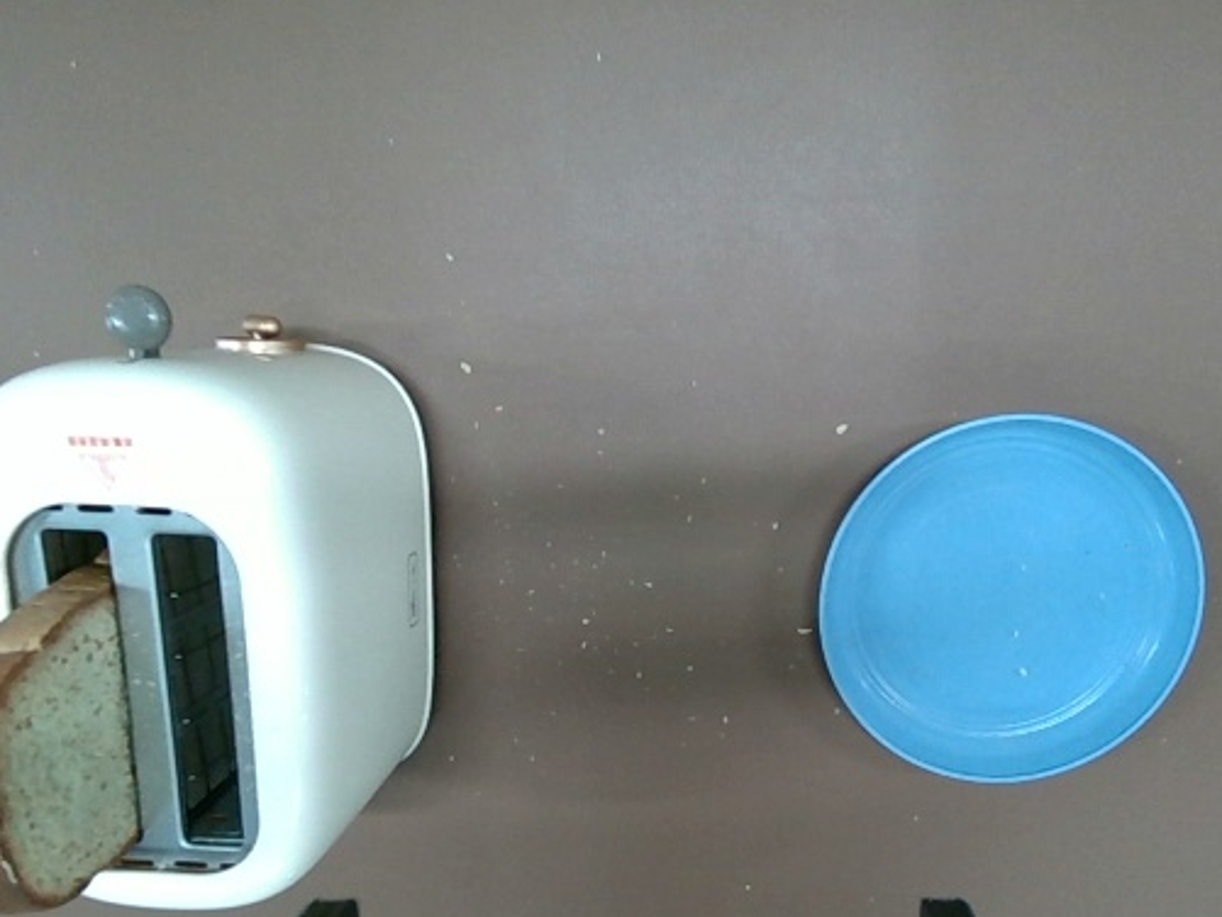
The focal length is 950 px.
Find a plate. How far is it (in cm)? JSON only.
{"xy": [1013, 588], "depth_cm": 50.4}
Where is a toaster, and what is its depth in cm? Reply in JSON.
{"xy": [247, 471], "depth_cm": 34.2}
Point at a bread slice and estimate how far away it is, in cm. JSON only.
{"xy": [30, 781], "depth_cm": 31.5}
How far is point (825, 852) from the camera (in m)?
0.552
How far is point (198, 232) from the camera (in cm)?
47.3
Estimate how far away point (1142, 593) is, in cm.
49.9
